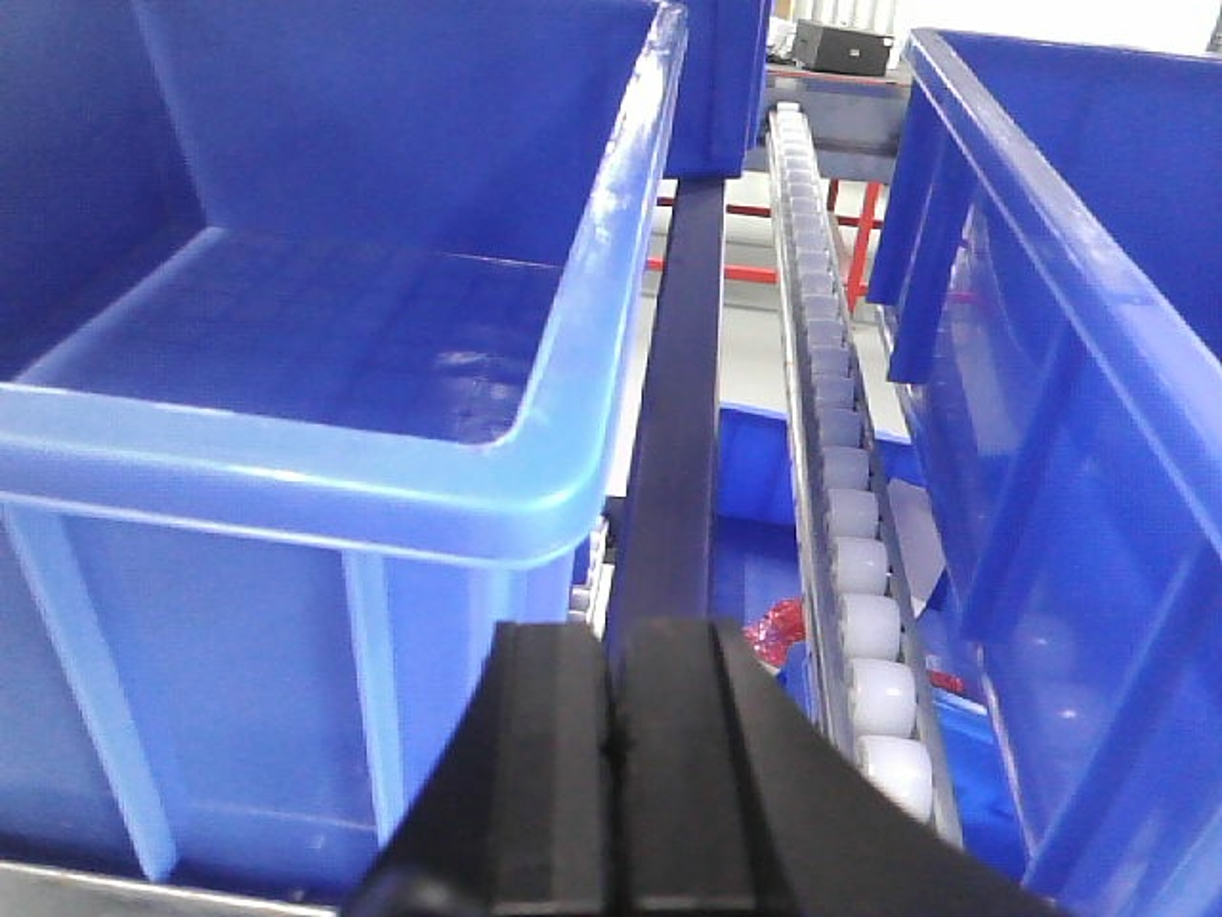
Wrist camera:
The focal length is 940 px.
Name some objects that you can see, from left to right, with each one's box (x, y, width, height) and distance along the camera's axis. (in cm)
1. blue plastic bin: [0, 0, 685, 900], 54.9 cm
2. blue plastic bin: [666, 0, 105, 178], 67.5 cm
3. blue plastic bin: [871, 31, 351, 886], 28.8 cm

